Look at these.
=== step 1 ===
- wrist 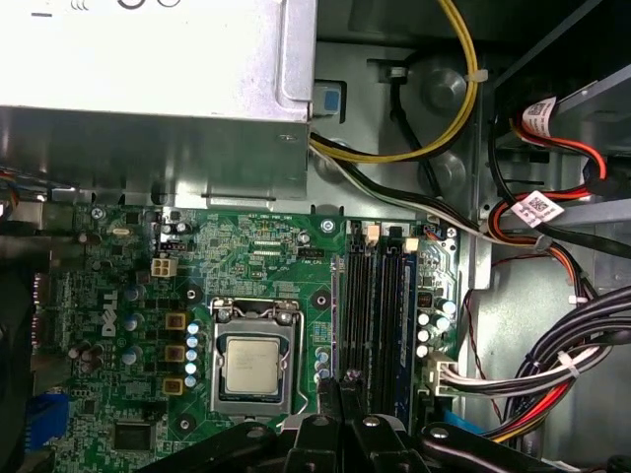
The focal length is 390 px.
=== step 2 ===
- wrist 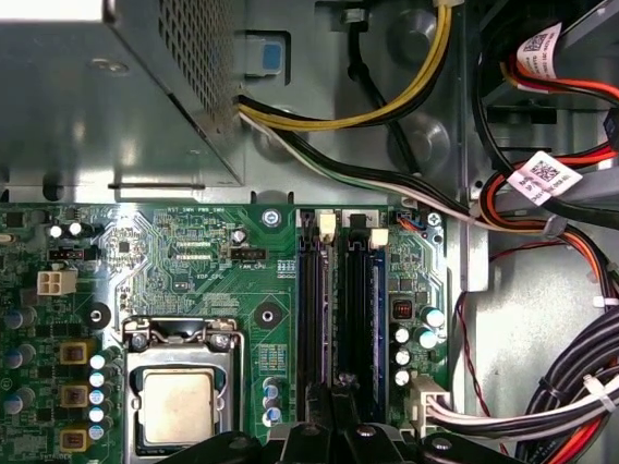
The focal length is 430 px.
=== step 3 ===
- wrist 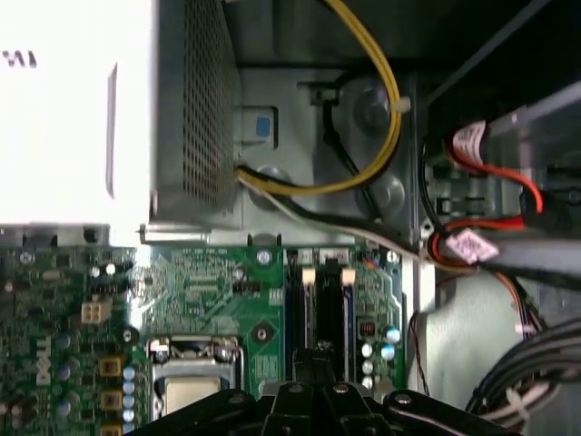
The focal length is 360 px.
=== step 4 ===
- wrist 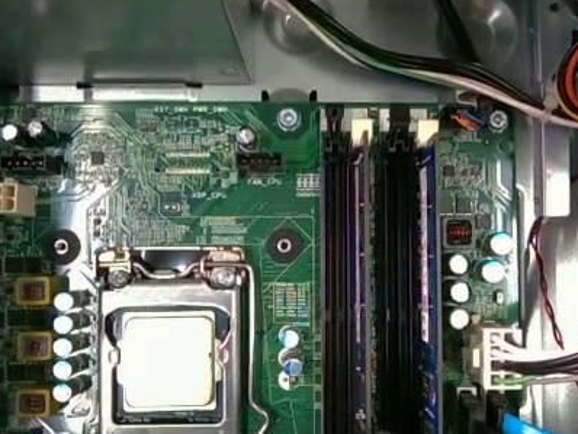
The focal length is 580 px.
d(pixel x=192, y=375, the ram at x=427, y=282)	8.2 centimeters
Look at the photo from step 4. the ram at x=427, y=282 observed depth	17.5 centimeters
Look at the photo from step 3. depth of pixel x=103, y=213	6.2 centimeters
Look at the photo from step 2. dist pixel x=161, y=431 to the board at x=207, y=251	7.9 centimeters
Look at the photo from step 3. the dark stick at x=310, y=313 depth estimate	19.9 centimeters
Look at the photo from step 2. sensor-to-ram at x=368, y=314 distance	18.0 centimeters
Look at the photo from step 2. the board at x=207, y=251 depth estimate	19.1 centimeters
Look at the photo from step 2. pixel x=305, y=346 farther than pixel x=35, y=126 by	8.9 centimeters
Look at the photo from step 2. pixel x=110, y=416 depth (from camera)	18.3 centimeters
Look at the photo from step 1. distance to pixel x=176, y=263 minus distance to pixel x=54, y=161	7.7 centimeters
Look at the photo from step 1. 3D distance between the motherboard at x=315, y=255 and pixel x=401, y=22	13.8 centimeters
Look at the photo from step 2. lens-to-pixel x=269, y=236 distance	19.2 centimeters
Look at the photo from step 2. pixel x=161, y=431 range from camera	18.2 centimeters
